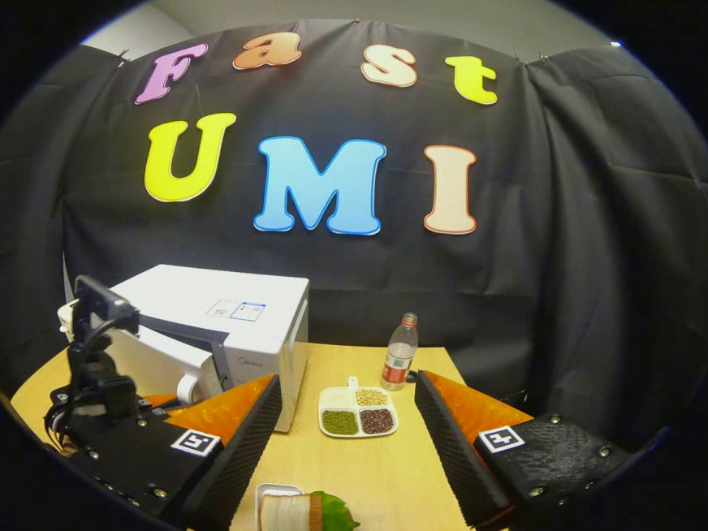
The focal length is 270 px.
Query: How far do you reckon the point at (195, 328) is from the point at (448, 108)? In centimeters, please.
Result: ~86.9 centimeters
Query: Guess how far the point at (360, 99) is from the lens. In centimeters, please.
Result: ~58.8 centimeters
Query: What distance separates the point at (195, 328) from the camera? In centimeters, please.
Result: ~31.2 centimeters
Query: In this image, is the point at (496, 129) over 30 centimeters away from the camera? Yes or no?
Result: yes
